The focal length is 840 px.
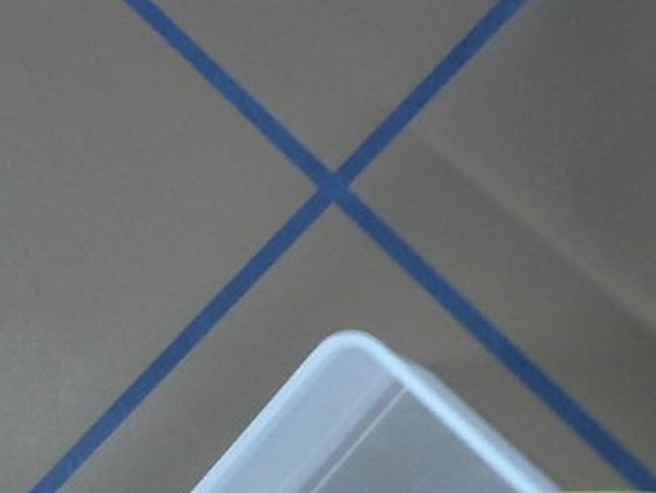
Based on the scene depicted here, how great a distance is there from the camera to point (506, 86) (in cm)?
36.9

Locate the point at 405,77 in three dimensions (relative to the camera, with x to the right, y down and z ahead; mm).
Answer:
(35, -78, 384)

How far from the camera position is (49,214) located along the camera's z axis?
1.403ft

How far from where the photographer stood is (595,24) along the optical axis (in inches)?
14.22

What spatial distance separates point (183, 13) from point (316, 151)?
10.1cm

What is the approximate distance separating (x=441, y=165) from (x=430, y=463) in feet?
0.42

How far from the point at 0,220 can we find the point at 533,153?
0.26 meters

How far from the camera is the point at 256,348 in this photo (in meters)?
0.39

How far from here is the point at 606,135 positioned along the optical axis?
0.35 metres

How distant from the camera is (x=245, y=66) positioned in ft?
1.34

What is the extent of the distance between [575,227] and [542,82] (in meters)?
0.07

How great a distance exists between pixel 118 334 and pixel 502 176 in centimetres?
19.4

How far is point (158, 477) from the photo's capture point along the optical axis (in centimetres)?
39.2

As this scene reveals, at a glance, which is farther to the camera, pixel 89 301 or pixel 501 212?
pixel 89 301

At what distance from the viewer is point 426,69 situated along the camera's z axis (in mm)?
382

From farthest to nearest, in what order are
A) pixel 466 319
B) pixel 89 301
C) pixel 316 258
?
pixel 89 301, pixel 316 258, pixel 466 319

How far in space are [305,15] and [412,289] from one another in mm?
141

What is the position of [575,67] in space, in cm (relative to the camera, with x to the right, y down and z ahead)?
(10.8, -7.8, 36.1)

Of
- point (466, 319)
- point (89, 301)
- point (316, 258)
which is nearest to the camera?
point (466, 319)

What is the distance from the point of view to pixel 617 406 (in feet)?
1.11

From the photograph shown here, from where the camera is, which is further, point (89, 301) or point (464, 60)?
point (89, 301)

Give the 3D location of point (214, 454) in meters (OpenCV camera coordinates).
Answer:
(-0.050, 0.093, 0.386)

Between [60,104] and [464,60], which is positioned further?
[60,104]
